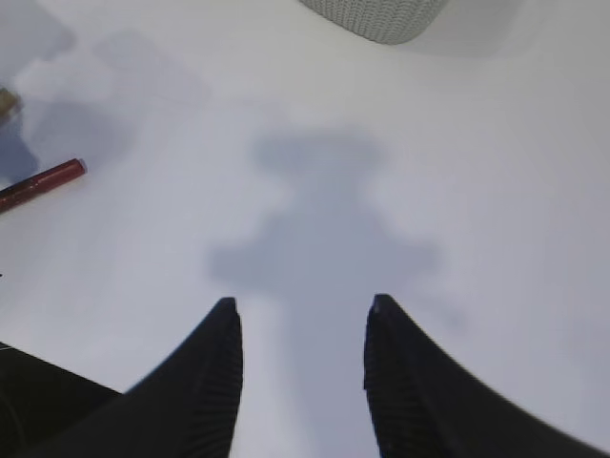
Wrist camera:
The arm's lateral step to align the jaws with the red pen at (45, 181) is 0.181m left.
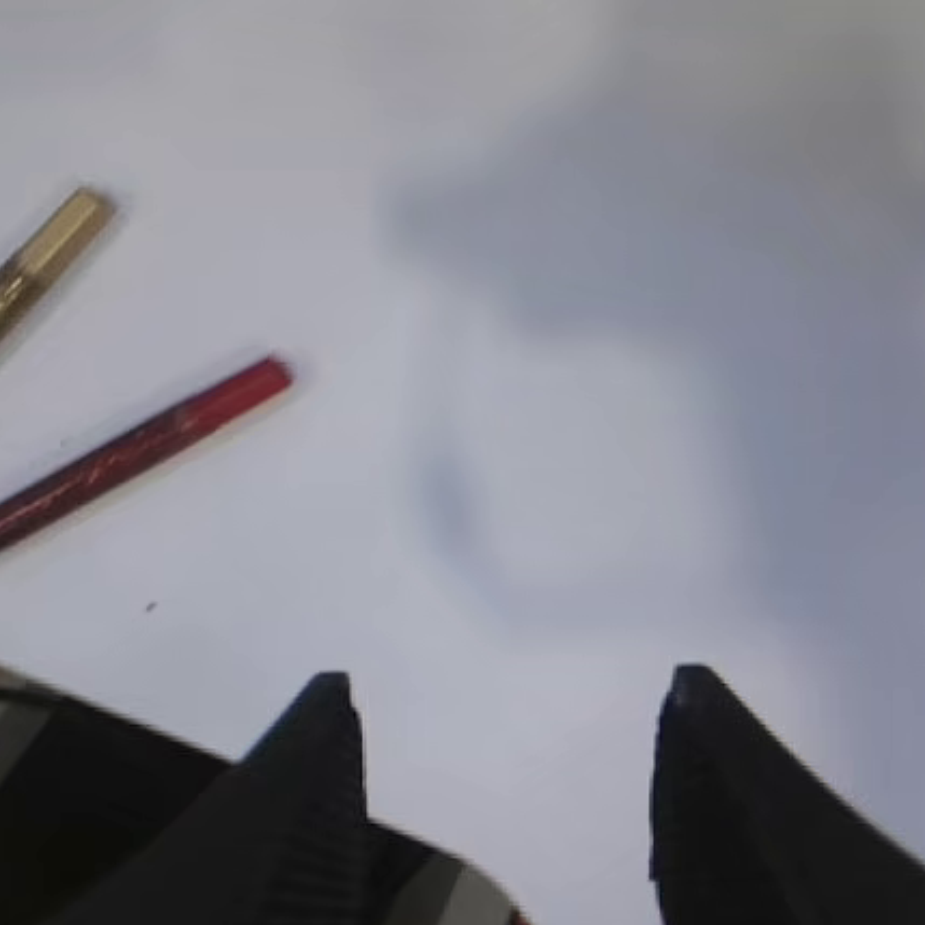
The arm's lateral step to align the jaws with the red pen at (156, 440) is 0.107m left.
